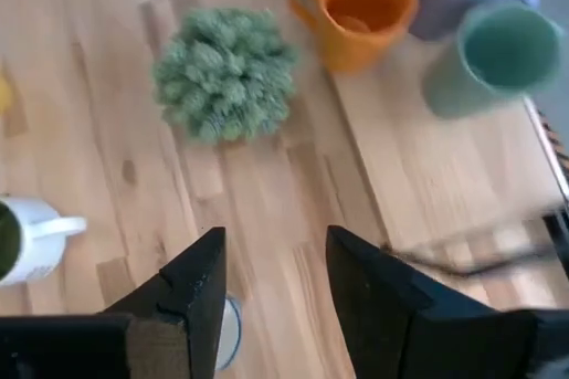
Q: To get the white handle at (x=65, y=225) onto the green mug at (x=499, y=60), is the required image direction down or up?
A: up
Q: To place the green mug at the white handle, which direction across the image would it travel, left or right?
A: left
